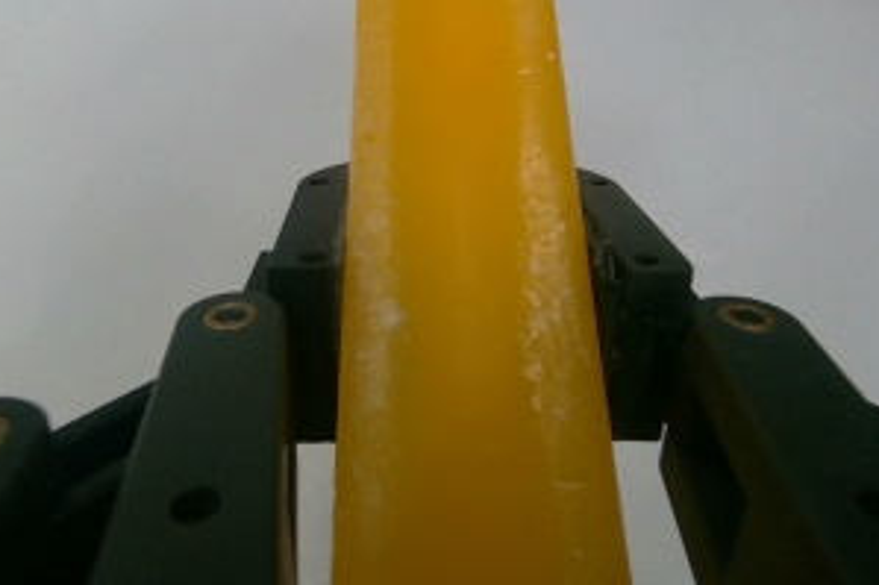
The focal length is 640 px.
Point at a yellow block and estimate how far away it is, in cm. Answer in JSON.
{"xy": [477, 498], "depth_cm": 7.0}
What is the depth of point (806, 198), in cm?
21.5
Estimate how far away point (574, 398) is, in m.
0.075
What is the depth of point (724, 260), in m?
0.208
